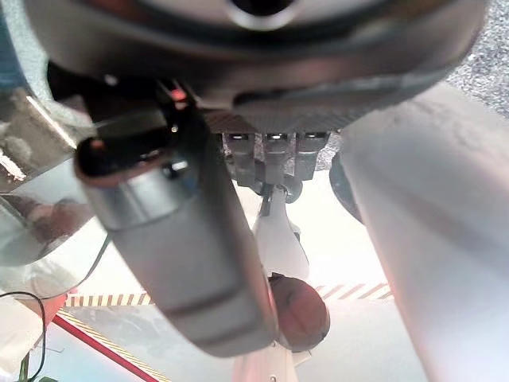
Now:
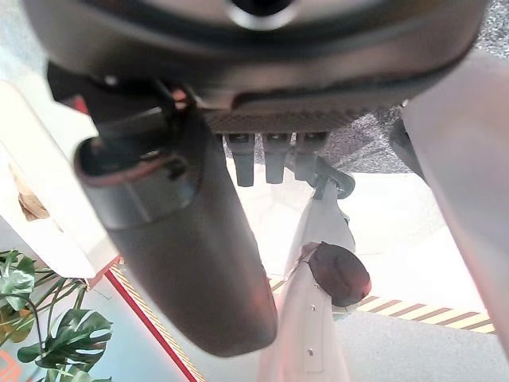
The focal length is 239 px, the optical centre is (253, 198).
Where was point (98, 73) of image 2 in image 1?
on the gripper
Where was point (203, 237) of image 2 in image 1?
on the gripper
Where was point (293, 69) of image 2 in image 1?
on the gripper
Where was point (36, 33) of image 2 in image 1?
on the gripper
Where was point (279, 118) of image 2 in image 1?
on the gripper
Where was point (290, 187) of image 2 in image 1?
hidden
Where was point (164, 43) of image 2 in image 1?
on the gripper
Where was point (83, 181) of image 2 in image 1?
on the gripper
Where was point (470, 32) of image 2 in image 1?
on the gripper
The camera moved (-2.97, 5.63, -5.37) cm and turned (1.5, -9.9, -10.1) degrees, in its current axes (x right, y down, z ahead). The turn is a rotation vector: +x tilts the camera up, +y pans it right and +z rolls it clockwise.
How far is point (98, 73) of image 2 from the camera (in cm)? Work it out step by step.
In image 1: it moves with the camera, so can't triangulate
Depth by eye ~ 5.5 cm
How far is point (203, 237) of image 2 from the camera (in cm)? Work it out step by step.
In image 1: it moves with the camera, so can't triangulate
Depth by eye ~ 6.7 cm
